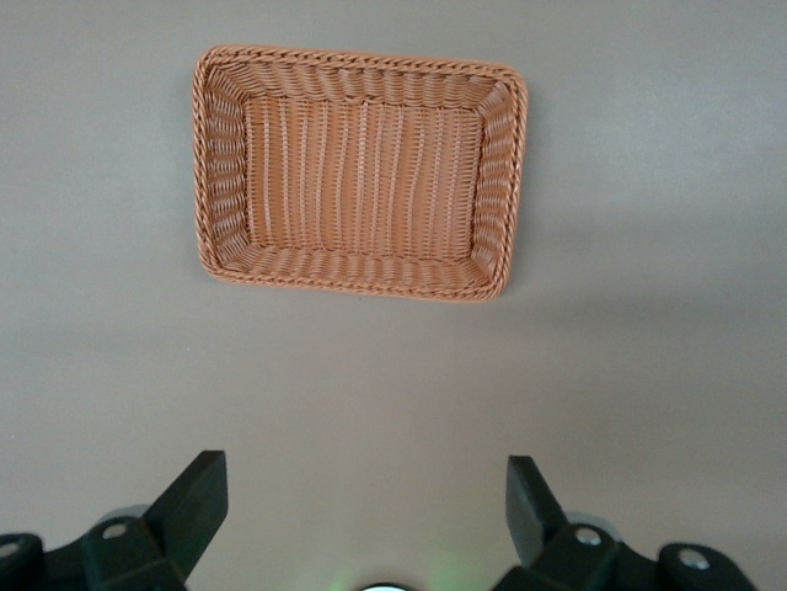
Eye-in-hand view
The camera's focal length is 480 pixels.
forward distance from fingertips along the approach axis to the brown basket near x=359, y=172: 40.7 cm
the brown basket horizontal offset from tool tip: left: 3.4 cm
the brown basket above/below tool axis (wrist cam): up: 17.6 cm
